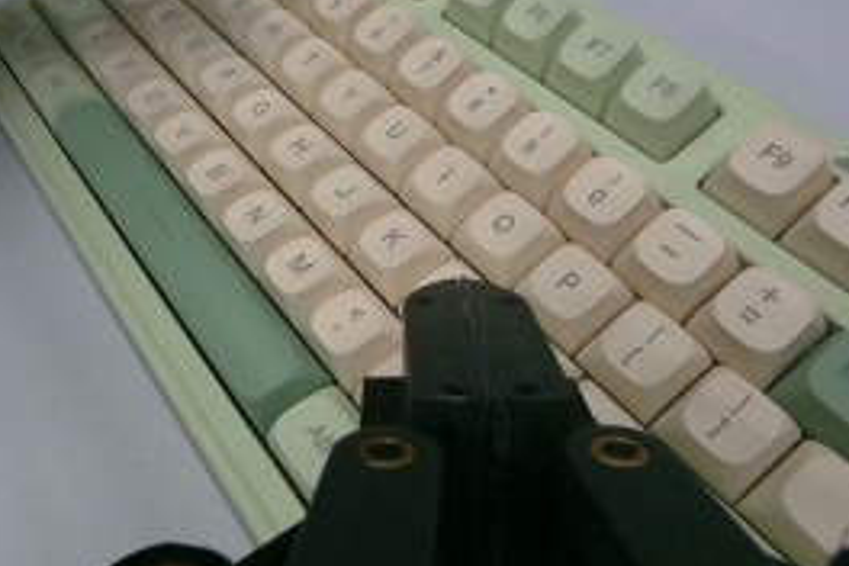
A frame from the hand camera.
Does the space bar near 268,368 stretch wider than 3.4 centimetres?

no

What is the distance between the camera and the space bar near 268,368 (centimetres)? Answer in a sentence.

In camera coordinates, the space bar near 268,368 has a depth of 14.2 centimetres.

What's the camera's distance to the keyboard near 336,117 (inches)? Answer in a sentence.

The range from the camera to the keyboard near 336,117 is 6.8 inches.

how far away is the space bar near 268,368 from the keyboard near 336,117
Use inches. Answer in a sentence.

Measured point to point, the keyboard near 336,117 and the space bar near 268,368 are 2.7 inches apart.

